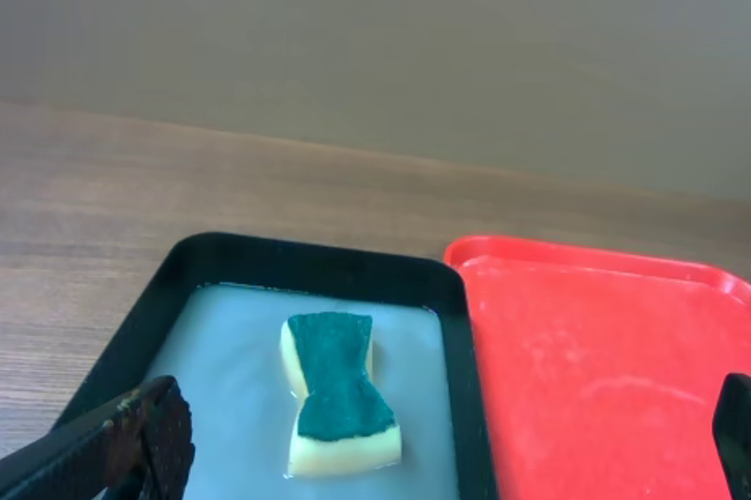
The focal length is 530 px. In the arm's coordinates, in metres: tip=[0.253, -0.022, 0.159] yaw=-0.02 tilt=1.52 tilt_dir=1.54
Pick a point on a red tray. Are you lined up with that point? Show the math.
Red tray: pixel (616, 331)
Going straight down, the gripper lands: below the image
Gap right in the image: about 0.166 m
Gap up in the image: about 0.246 m
Image right, in the arm's axes = (cos(yaw), sin(yaw)) = (cos(-0.02), sin(-0.02)) = (1.000, -0.020)
Image up, in the arm's axes = (-sin(yaw), cos(yaw)) = (0.020, 1.000)
Move = gap right * image right + gap up * image up = 0.166 * (1.000, -0.020) + 0.246 * (0.020, 1.000) = (0.171, 0.243) m
Target = tip + move = (0.253, -0.022) + (0.171, 0.243) = (0.424, 0.221) m
Distance to move = sqrt(0.171^2 + 0.243^2) = 0.297 m
Lined up (within 0.02 m)? 0.297 >= 0.02, so no
